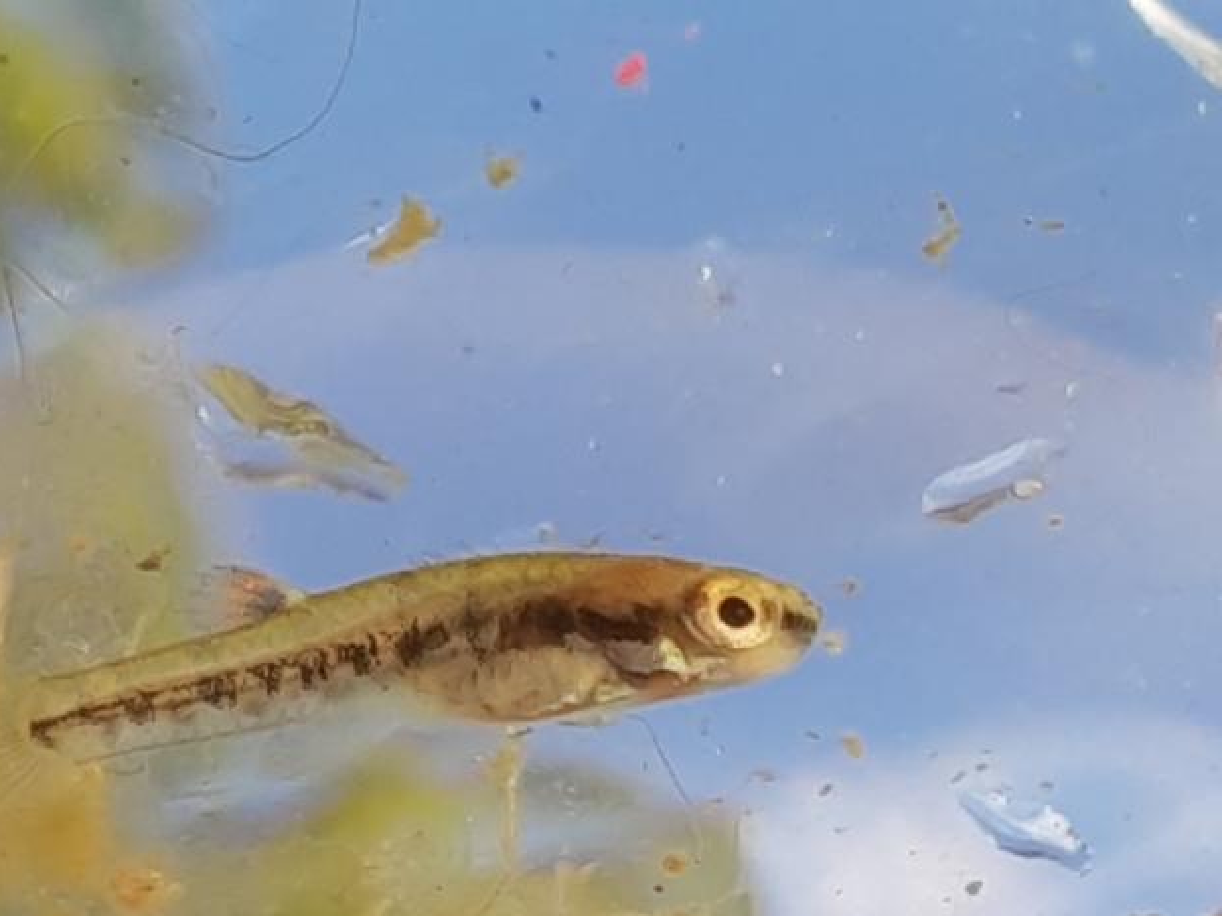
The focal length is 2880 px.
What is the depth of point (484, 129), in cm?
6.7
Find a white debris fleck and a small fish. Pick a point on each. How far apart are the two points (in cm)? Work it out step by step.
White debris fleck: pixel (1025, 826), depth ≈ 6.8 cm
Small fish: pixel (447, 648), depth ≈ 6.7 cm
Difference across the image ≈ 1.4 cm
Depth difference = 6.8 - 6.7 = 0.1 cm
Distance = √(difference across the image² + depth difference²) = √(1.4² + 0.1²) = 1.4 cm
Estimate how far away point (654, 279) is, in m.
0.067
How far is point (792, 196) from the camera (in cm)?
6.7
